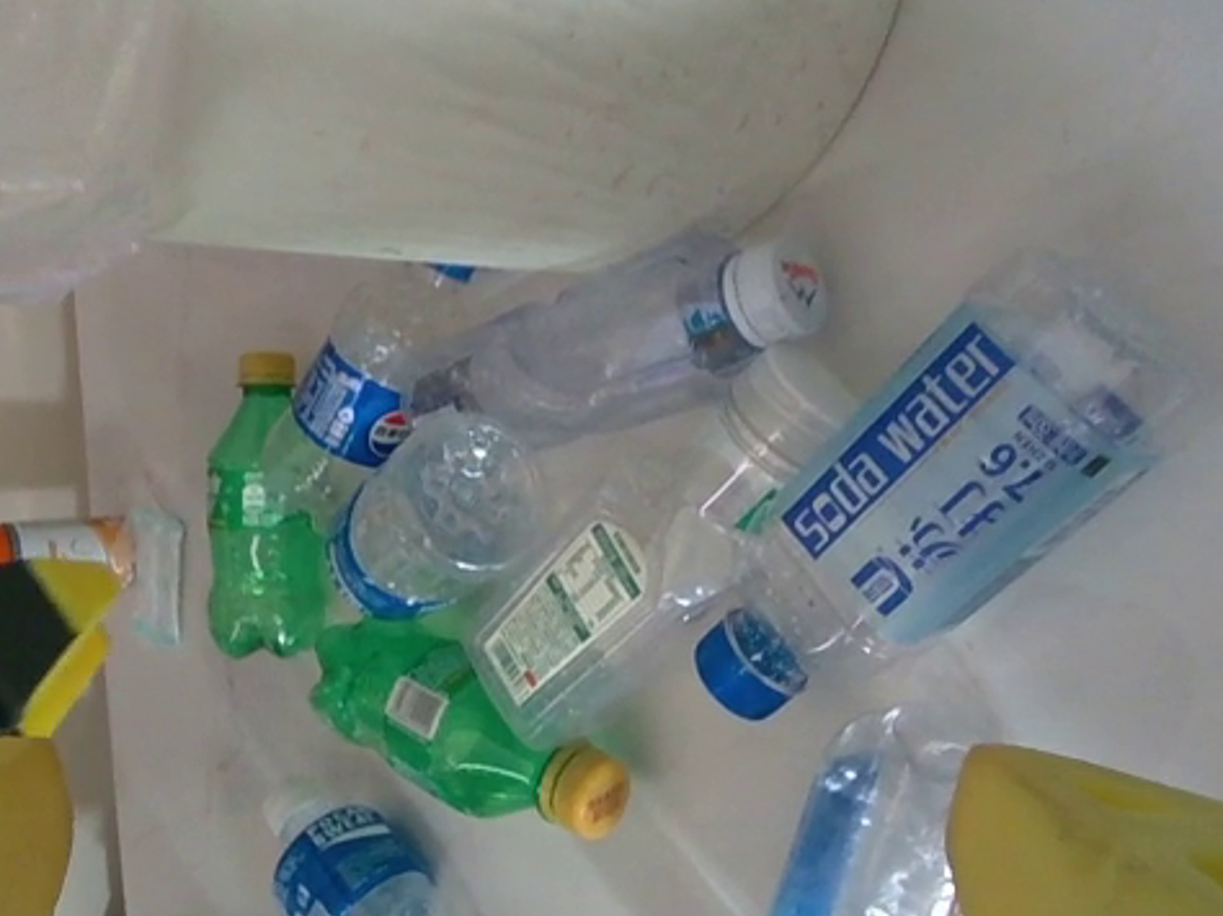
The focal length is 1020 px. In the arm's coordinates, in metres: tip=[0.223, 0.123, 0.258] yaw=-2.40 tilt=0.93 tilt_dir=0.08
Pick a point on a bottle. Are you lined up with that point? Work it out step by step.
Bottle: pixel (401, 692)
Spot straight below the gripper: (1193, 595)
Offset right in the image: about -0.262 m
Offset up in the image: about -0.058 m
Image right, in the arm's axes = (cos(yaw), sin(yaw)) = (cos(-2.40), sin(-2.40)) = (-0.737, -0.675)
Image up, in the arm's axes = (-sin(yaw), cos(yaw)) = (0.675, -0.737)
Move = offset right * image right + offset up * image up = -0.262 * (-0.737, -0.675) + (-0.058) * (0.675, -0.737) = (0.154, 0.220) m
Goal = tip + move = (0.223, 0.123) + (0.154, 0.220) = (0.377, 0.343) m
Length of the move = sqrt(0.154^2 + 0.220^2) = 0.269 m
Lined up (within 0.02 m)? 0.269 >= 0.02, so no
